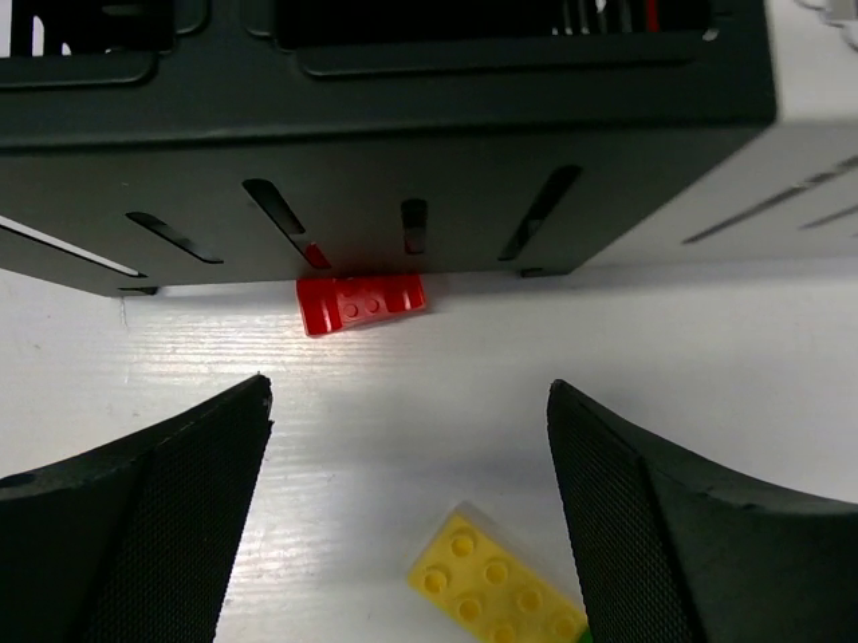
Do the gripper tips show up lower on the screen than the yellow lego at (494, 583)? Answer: No.
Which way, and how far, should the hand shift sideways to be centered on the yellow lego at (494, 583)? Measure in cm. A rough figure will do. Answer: 3 centimeters right.
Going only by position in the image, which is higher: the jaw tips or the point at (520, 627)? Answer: The jaw tips.
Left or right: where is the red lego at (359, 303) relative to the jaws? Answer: Left.
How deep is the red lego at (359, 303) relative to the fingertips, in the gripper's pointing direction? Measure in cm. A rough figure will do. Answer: Approximately 5 centimeters.
